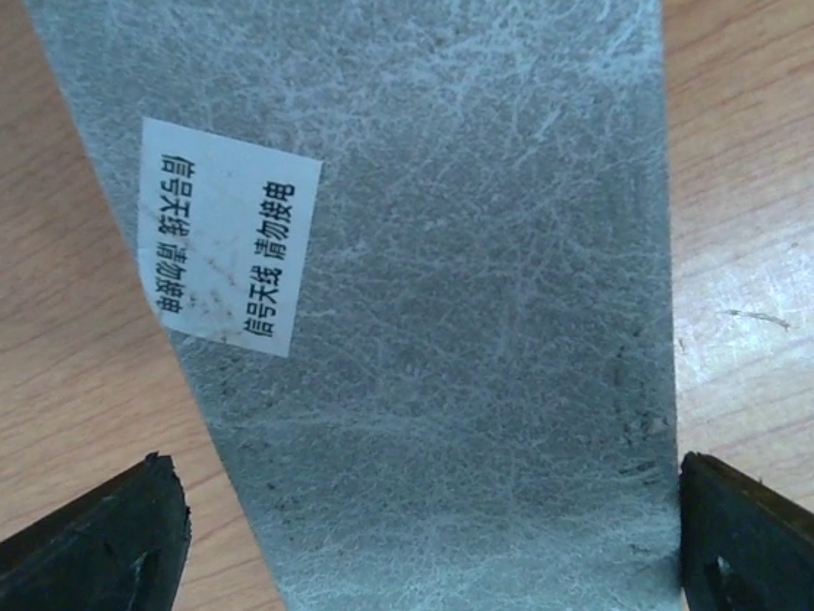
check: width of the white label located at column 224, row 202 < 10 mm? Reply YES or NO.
NO.
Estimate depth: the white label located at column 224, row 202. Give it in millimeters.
Roughly 67 mm.
